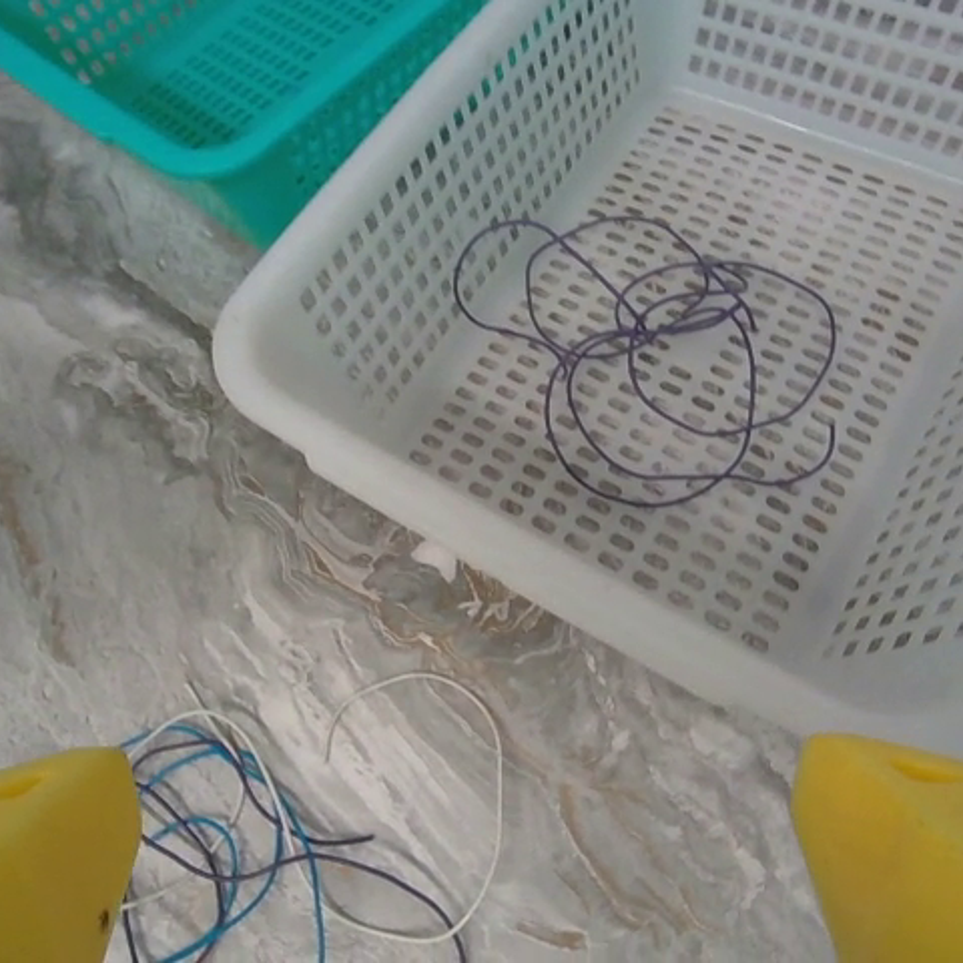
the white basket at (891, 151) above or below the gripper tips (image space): Above.
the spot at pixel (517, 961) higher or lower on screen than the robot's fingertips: Lower.
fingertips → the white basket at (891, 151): 16.6 in.
